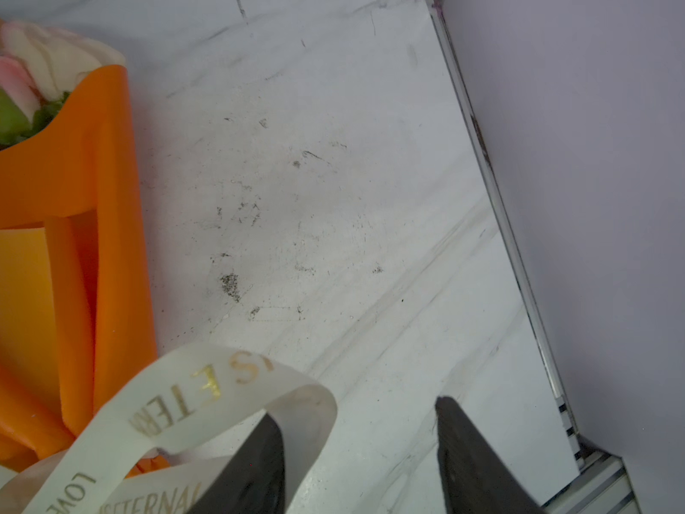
[request] Which one's nearer, the spot at pixel (82, 228) or the spot at pixel (423, 54)?
[reply] The spot at pixel (82, 228)
[request] What is the direct line distance between the spot at pixel (423, 54) and the spot at pixel (43, 494) in millimetres? No need to be exact.
[reply] Approximately 524mm
[request] which one is more distant the spot at pixel (43, 494) or the spot at pixel (55, 181)
[reply] The spot at pixel (55, 181)
[request] Is the spot at pixel (552, 213) nearer the camera than the spot at pixel (655, 50), or is it the reverse?
[reply] The spot at pixel (655, 50)
[request] What depth would a depth sensor at the camera report for the spot at pixel (165, 80) in millimetres? No need to be exact.
[reply] Approximately 309mm
